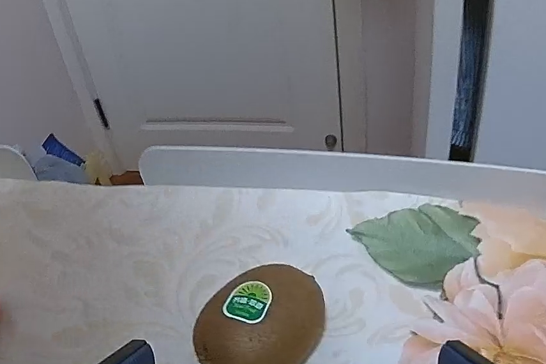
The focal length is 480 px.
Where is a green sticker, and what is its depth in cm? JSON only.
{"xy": [247, 303], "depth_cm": 19.4}
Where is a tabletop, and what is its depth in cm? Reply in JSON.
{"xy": [96, 250], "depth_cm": 27.6}
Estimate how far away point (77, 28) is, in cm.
119.2
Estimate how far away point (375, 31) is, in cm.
105.4
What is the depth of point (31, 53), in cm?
113.3
